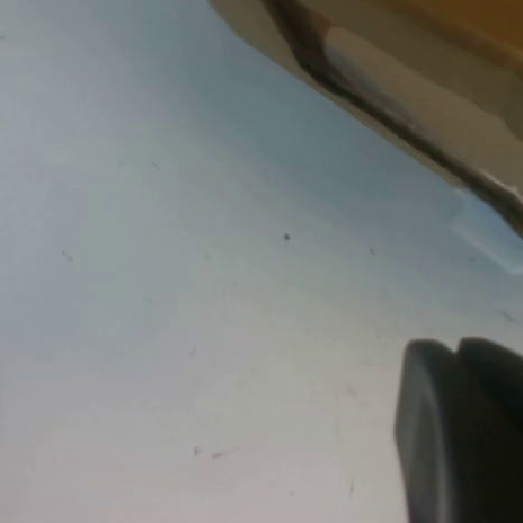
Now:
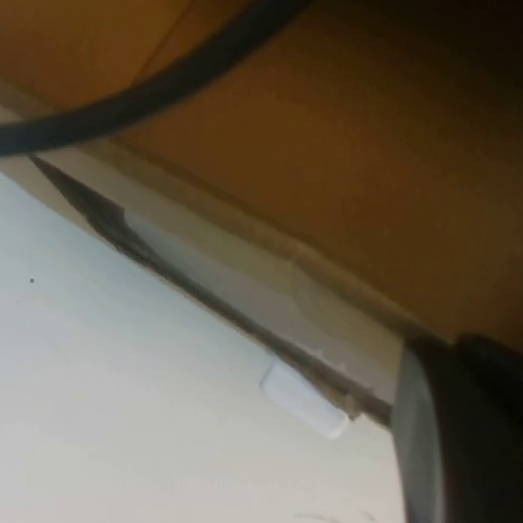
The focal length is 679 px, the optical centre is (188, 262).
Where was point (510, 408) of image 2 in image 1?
on the gripper
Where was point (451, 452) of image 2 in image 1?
on the gripper
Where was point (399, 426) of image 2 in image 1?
on the gripper
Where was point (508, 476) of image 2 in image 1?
on the gripper
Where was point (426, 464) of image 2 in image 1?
on the gripper
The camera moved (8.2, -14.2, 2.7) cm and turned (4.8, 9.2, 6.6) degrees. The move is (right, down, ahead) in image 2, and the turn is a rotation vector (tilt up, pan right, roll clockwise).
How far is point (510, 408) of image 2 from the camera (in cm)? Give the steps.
Same point in image 1: it moves with the camera, so can't triangulate
Depth by eye ≈ 8.7 cm
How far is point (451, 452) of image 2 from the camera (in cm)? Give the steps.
Same point in image 1: it moves with the camera, so can't triangulate
Depth by eye ≈ 7.2 cm
